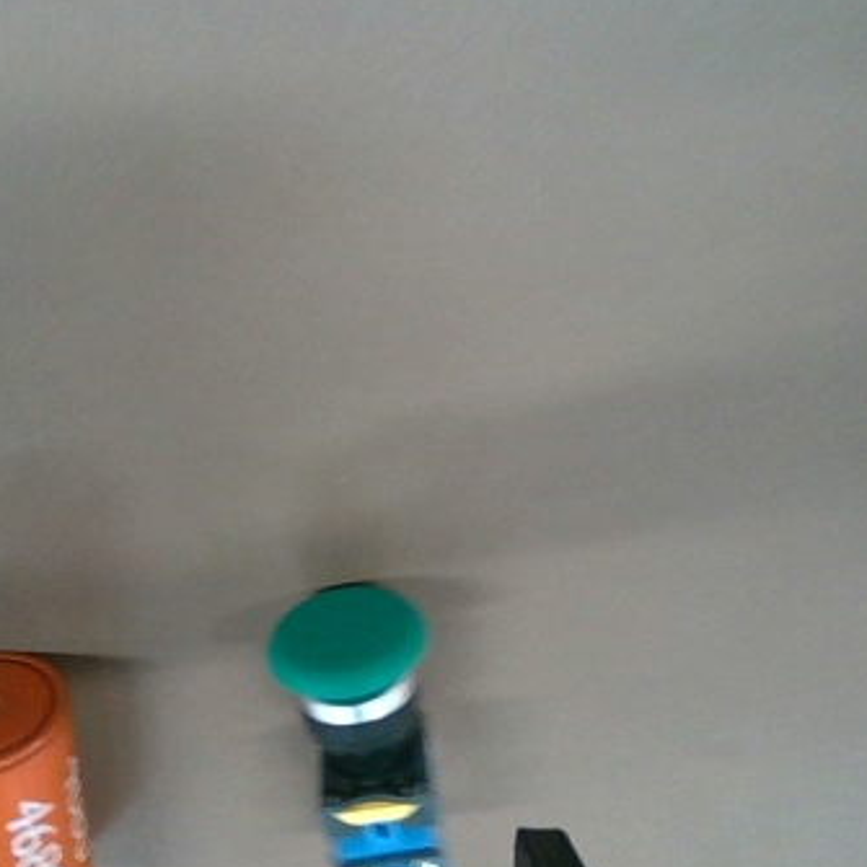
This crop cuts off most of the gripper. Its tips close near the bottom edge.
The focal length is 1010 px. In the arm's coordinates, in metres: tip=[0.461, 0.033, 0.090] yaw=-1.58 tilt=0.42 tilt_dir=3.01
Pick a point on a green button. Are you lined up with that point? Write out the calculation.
Green button: pixel (350, 640)
Where the gripper would land: (264, 537)
Error right in the image ~ 0.021 m
Error up in the image ~ -0.015 m
Image right, in the arm's axes = (cos(yaw), sin(yaw)) = (cos(-1.58), sin(-1.58)) = (-0.009, -1.000)
Image up, in the arm's axes = (-sin(yaw), cos(yaw)) = (1.000, -0.009)
Move = error right * image right + error up * image up = 0.021 * (-0.009, -1.000) + (-0.015) * (1.000, -0.009) = (-0.015, -0.021) m
Goal = tip + move = (0.461, 0.033) + (-0.015, -0.021) = (0.446, 0.012) m
Distance to move = sqrt((-0.015)**2 + (-0.021)**2) = 0.026 m
Lined up (within 0.02 m)? 0.026 >= 0.02, so no
